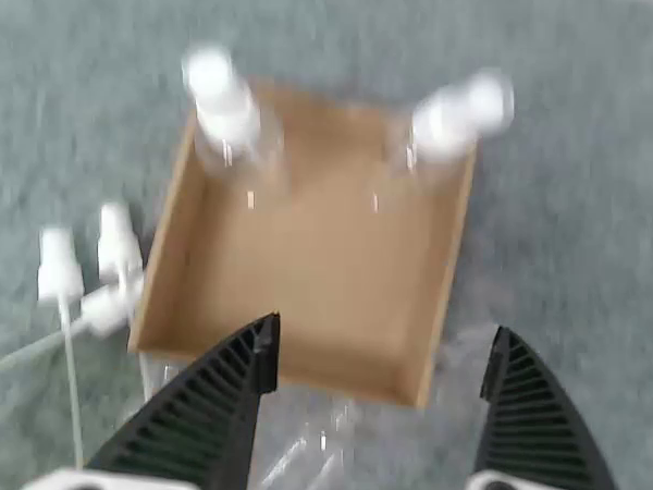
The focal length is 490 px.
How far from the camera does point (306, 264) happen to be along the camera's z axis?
34.0 cm

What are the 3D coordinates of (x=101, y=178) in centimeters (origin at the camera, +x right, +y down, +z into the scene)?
(-15.6, -4.6, 34.5)

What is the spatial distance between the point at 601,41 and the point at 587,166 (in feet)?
0.349

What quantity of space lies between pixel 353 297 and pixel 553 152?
0.191 metres

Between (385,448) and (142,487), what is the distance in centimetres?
27.5

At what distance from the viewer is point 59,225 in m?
0.339

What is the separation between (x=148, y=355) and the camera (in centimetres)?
29.8

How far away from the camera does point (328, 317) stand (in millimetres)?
333

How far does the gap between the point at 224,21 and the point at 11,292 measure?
9.61 inches

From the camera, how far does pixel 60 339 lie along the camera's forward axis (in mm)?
319

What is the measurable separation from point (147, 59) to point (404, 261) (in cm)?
23.8

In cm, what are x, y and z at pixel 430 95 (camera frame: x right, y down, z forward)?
(7.9, -11.4, 37.4)

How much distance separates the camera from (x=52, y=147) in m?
0.347

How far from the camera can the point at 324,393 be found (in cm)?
32.1

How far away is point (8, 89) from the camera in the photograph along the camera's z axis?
354mm

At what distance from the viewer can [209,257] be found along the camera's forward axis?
34.2 centimetres

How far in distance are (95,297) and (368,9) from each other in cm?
29.0

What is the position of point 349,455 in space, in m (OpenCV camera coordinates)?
(0.015, 0.138, 0.321)
